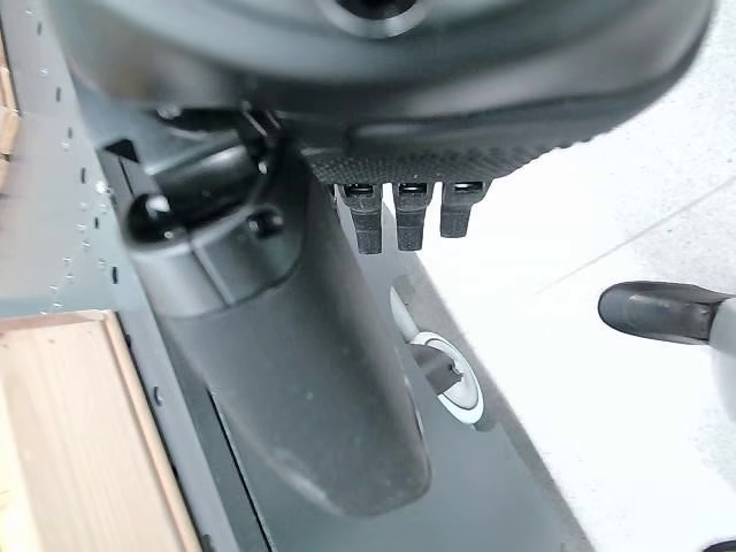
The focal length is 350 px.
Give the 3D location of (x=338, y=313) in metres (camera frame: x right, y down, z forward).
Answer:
(-0.005, 0.005, 0.065)

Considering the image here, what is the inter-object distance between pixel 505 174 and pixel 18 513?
10.61 inches

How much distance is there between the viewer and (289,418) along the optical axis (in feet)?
0.215

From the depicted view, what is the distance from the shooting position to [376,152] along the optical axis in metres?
0.064

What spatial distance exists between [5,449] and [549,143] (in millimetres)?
282

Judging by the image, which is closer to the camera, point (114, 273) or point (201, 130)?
point (201, 130)

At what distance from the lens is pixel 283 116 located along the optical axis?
0.051 metres

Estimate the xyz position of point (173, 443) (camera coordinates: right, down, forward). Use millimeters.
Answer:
(-116, 94, 208)

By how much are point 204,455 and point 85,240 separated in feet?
0.554

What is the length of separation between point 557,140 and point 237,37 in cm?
5.4

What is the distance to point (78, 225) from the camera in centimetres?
24.6

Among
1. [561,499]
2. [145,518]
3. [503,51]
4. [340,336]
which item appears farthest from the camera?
[561,499]

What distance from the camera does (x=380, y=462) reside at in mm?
80

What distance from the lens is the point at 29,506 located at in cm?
17.6

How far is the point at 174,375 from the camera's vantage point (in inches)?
9.06

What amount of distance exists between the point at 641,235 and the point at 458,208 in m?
0.406

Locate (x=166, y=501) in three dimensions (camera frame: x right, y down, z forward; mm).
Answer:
(-112, 121, 194)

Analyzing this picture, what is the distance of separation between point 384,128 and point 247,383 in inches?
1.90

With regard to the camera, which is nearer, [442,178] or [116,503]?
[442,178]

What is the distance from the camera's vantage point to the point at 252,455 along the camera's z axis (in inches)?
9.21

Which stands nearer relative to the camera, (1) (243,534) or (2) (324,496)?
(2) (324,496)

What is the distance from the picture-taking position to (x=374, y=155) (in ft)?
0.218

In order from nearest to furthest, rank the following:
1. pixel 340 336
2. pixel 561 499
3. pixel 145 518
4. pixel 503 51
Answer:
1. pixel 503 51
2. pixel 340 336
3. pixel 145 518
4. pixel 561 499
